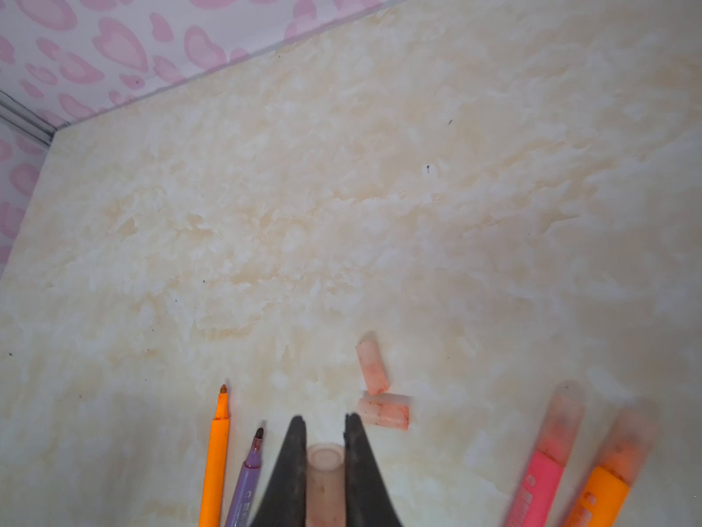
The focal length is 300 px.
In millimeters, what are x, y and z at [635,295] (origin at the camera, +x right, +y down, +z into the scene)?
(182, 20, 210)

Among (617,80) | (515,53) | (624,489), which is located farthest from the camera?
(515,53)

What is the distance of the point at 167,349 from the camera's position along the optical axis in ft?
0.953

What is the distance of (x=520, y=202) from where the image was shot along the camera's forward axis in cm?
24.6

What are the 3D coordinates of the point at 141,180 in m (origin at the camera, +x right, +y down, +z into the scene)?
(-0.295, -0.109, 0.387)

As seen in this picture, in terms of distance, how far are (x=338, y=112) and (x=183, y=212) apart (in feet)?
0.706

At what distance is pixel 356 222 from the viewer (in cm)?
27.8

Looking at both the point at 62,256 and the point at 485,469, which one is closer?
the point at 485,469

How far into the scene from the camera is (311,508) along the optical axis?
74 mm

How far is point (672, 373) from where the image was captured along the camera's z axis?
0.193 metres

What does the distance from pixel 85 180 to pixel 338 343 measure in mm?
480

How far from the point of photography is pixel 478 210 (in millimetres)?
253

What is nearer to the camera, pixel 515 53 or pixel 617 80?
pixel 617 80

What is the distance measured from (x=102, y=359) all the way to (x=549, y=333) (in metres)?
0.430

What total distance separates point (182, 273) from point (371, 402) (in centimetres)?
24.2

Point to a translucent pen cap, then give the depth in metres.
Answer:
[324,479], 0.076 metres

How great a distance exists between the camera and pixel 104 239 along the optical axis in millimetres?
371

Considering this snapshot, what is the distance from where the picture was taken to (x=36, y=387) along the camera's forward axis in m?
0.323
